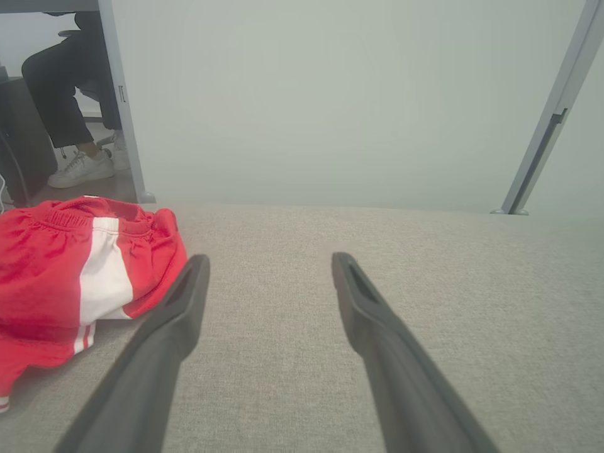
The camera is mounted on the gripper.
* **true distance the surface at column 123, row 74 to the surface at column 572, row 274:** 34.9 inches.
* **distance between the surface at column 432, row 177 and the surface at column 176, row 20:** 27.6 inches.
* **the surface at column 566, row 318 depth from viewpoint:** 12.3 inches.
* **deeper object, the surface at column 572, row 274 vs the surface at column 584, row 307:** The surface at column 572, row 274.
